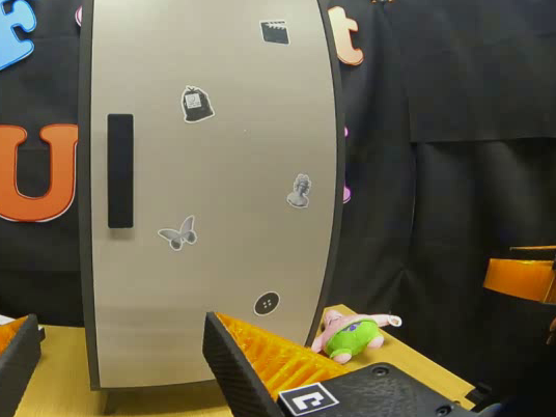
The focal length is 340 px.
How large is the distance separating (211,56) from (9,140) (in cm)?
62.9

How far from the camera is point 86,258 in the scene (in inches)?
13.99

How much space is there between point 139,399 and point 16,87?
35.93 inches

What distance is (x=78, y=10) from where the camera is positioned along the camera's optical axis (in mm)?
650

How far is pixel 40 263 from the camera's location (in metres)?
0.688

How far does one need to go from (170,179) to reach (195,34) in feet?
0.716

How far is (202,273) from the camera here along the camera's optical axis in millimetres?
430

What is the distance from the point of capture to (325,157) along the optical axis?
0.481 meters

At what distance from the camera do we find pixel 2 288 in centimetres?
64.8

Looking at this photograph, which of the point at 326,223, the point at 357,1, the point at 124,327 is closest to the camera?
the point at 124,327

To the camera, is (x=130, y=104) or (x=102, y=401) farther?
(x=102, y=401)

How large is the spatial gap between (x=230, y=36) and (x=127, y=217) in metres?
0.302

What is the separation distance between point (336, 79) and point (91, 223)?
417 mm

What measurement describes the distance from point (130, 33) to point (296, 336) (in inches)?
22.33

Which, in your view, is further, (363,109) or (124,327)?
(363,109)

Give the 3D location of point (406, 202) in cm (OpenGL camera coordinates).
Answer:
(46.9, 0.9, -112.7)

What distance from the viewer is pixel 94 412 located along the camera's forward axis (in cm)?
44.2

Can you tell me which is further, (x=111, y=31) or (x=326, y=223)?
(x=326, y=223)

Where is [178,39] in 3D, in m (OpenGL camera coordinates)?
(-0.107, 0.241, -0.356)

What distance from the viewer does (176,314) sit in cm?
42.6

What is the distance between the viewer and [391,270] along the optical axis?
3.831ft

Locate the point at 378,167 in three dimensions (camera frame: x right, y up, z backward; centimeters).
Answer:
(35.7, 14.3, -111.3)

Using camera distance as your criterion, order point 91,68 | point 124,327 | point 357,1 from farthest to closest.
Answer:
point 357,1
point 124,327
point 91,68
